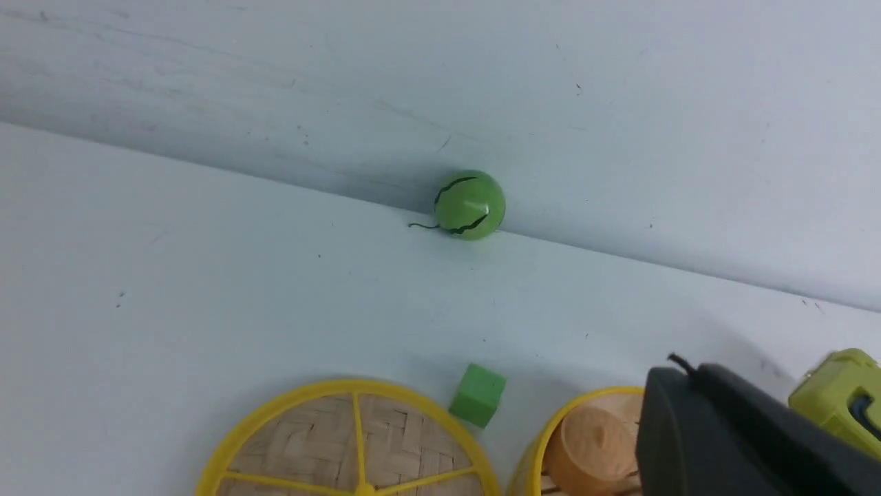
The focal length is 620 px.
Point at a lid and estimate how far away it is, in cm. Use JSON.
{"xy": [323, 448], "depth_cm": 47.0}
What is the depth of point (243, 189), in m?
0.671
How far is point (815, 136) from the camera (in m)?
0.648
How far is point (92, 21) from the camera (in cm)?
59.6
